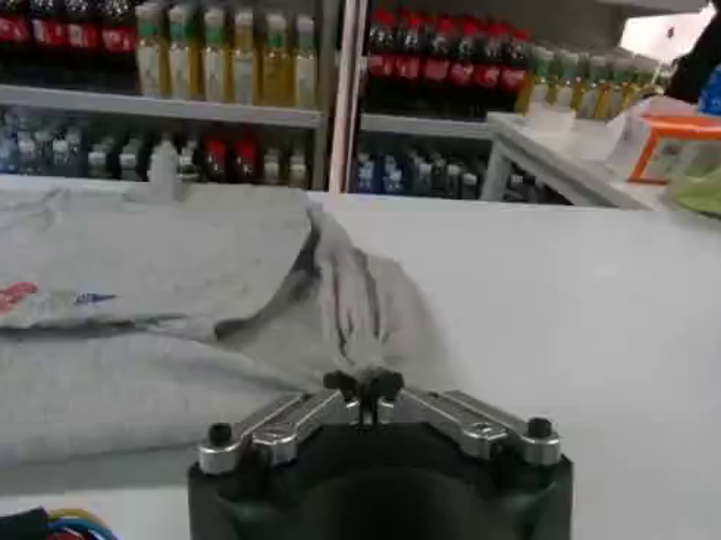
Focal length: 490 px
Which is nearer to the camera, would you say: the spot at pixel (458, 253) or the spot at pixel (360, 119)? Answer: That's the spot at pixel (458, 253).
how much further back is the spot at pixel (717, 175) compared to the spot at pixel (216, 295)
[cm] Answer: 31.9 cm more distance.
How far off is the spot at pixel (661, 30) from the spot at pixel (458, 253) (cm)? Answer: The distance is about 148.7 cm.
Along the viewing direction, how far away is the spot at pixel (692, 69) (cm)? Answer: It's 109.1 cm away.
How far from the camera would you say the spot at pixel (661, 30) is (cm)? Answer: It's roughly 147.9 cm from the lens.
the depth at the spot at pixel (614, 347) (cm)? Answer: 34.9 cm from the camera.
